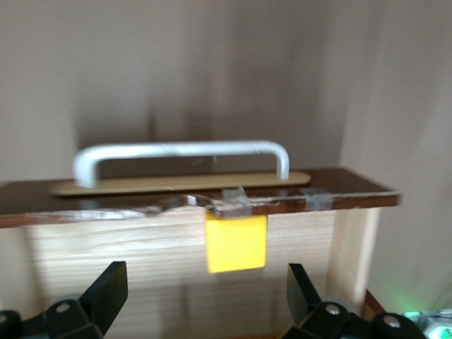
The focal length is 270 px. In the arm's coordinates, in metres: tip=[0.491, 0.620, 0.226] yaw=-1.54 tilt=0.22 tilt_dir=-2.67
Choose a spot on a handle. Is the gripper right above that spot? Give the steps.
Handle: at (87, 159)
Where the gripper would land: (206, 217)
Offset right in the image ≈ -0.096 m
Offset up in the image ≈ 0.048 m
Image right, in the arm's axes = (cos(yaw), sin(yaw)) = (cos(-1.54), sin(-1.54)) = (0.031, -1.000)
Image up, in the arm's axes = (-sin(yaw), cos(yaw)) = (1.000, 0.031)
Move = offset right × image right + offset up × image up = -0.096 × (0.031, -1.000) + 0.048 × (1.000, 0.031) = (0.045, 0.097) m
Target = tip + move = (0.491, 0.620) + (0.045, 0.097) = (0.536, 0.717) m
Length of the move = √(0.045² + 0.097²) = 0.107 m
Lined up (within 0.02 m)? 0.107 ≥ 0.02, so no
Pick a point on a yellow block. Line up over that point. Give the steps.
Yellow block: at (236, 241)
Where the gripper would land: (206, 217)
Offset right in the image ≈ 0.025 m
Offset up in the image ≈ -0.026 m
Image right, in the arm's axes = (cos(yaw), sin(yaw)) = (cos(-1.54), sin(-1.54)) = (0.031, -1.000)
Image up, in the arm's axes = (-sin(yaw), cos(yaw)) = (1.000, 0.031)
Move = offset right × image right + offset up × image up = 0.025 × (0.031, -1.000) + (-0.026) × (1.000, 0.031) = (-0.025, -0.026) m
Target = tip + move = (0.491, 0.620) + (-0.025, -0.026) = (0.466, 0.594) m
Length of the move = √((-0.025)² + (-0.026)²) = 0.036 m
Lined up already (within 0.02 m)? 0.036 ≥ 0.02, so no
